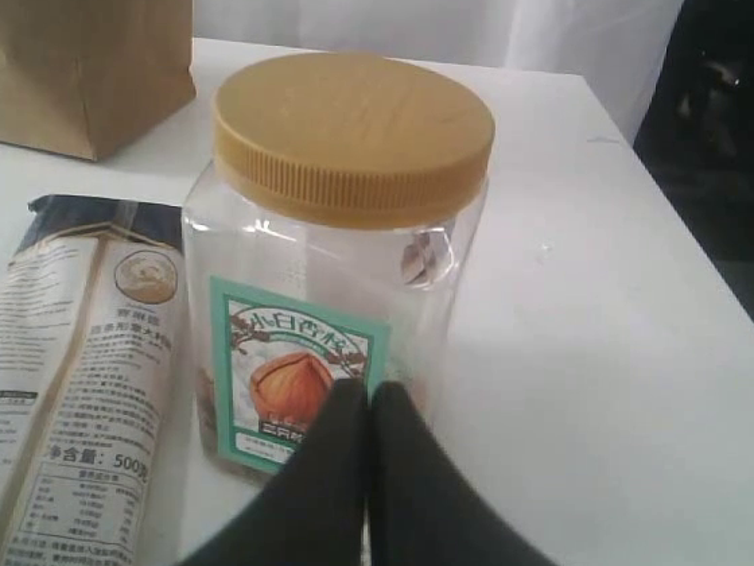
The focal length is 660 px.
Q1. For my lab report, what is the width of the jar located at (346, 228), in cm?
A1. 9.0 centimeters

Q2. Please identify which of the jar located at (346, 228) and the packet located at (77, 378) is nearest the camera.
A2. The jar

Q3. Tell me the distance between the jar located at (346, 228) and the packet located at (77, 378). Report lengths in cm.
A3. 16.3 centimeters

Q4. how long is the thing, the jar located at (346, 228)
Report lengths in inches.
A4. 6.5 inches

